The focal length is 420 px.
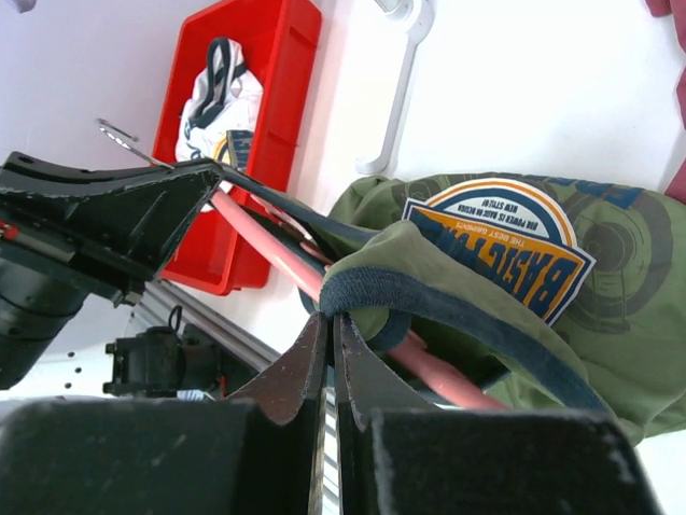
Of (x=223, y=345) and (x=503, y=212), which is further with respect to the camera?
(x=223, y=345)

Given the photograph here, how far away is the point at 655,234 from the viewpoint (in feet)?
0.887

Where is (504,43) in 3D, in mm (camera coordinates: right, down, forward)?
(161, -214, 420)

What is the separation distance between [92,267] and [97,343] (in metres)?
0.633

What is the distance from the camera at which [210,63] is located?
2.292 feet

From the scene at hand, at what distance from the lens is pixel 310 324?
0.126 meters

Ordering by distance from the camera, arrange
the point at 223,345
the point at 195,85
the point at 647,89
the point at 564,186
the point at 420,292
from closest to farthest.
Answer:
the point at 420,292 → the point at 564,186 → the point at 647,89 → the point at 223,345 → the point at 195,85

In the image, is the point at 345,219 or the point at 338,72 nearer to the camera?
the point at 345,219

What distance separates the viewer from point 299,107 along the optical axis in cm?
58.6

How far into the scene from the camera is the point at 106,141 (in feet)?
2.330

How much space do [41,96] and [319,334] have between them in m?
0.735

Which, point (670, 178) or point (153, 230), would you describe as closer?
point (153, 230)

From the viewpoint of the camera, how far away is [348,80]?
552 mm

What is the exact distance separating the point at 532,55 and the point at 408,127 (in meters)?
0.139

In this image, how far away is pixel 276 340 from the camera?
1.828 feet

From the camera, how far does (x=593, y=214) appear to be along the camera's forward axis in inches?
11.35

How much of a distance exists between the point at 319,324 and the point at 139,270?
18.9 cm

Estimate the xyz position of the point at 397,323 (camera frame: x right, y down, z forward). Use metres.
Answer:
(0.022, 0.027, 0.172)

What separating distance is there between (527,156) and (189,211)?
29.8cm

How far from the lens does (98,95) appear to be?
0.685 metres

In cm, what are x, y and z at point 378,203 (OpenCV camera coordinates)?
(3.4, -5.2, 40.7)

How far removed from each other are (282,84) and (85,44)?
36.1 centimetres

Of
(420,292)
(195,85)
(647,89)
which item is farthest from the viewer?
(195,85)
